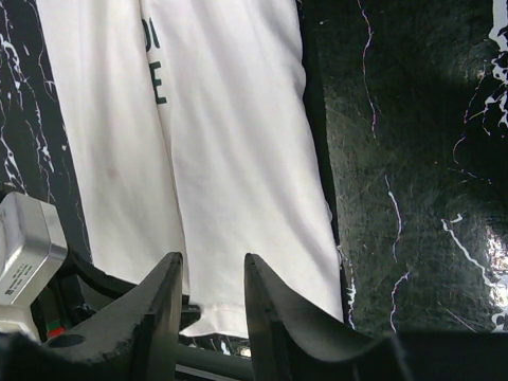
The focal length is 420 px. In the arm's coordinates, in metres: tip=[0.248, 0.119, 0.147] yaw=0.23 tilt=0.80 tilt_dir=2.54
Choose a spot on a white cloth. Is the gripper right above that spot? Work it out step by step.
White cloth: at (204, 174)
Going straight down, the gripper lands at: (339, 182)
Offset right in the picture ~ -0.097 m
Offset up in the picture ~ -0.005 m
Picture right, in the arm's axes = (cos(yaw), sin(yaw)) = (cos(0.23), sin(0.23)) = (0.974, 0.228)
Picture up, in the arm's axes = (-sin(yaw), cos(yaw)) = (-0.228, 0.974)
Move = offset right * picture right + offset up * picture up = -0.097 * (0.974, 0.228) + (-0.005) * (-0.228, 0.974) = (-0.093, -0.027) m
New position = tip + move = (0.248, 0.119) + (-0.093, -0.027) = (0.155, 0.092) m
Distance to move = sqrt((-0.093)**2 + (-0.027)**2) = 0.097 m
Lined up (within 0.02 m)? 0.097 >= 0.02, so no
